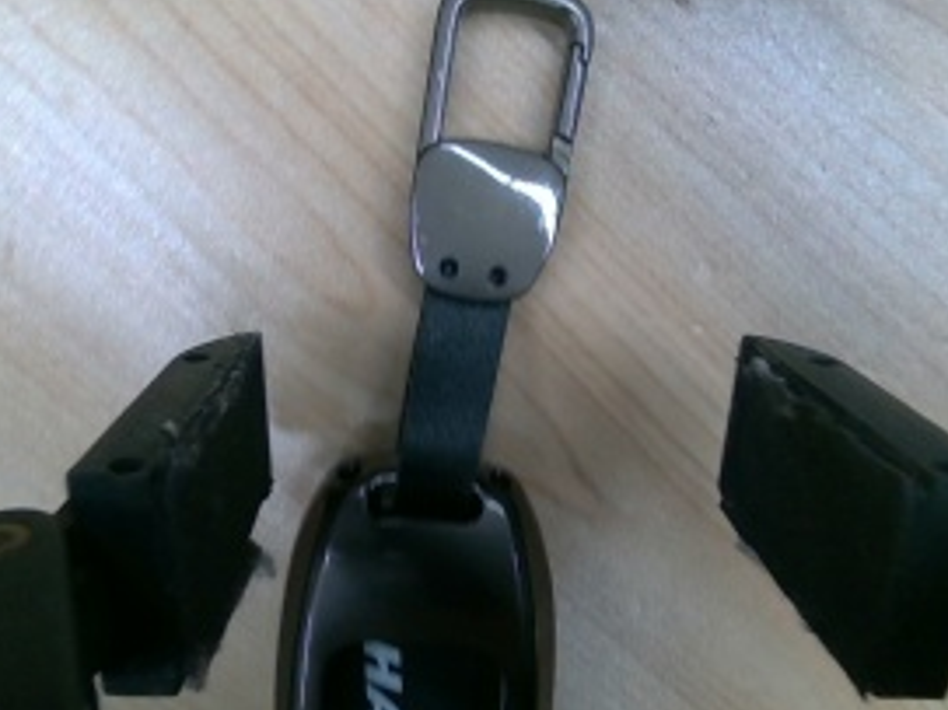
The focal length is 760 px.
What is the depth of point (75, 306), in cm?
11.5
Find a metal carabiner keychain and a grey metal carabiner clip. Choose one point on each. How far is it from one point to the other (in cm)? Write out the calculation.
Metal carabiner keychain: at (418, 620), depth ≈ 10.6 cm
Grey metal carabiner clip: at (484, 187), depth ≈ 10.2 cm
Difference across the image ≈ 6.0 cm
Depth difference = 10.6 − 10.2 = 0.4 cm
Straight-line distance = √(difference across the image² + depth difference²) = √(6.0² + 0.4²) = 6.0 cm
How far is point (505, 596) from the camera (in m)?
0.10
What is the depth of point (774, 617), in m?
0.12
